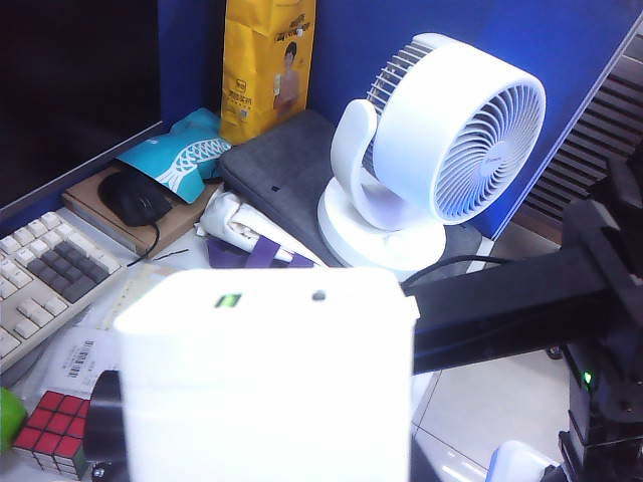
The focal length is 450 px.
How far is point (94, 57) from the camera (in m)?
0.468
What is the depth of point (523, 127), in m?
0.552
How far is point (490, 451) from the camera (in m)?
1.445
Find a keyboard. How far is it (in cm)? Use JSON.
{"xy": [54, 271], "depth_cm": 57.5}
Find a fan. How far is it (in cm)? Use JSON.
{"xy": [443, 131], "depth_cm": 47.5}
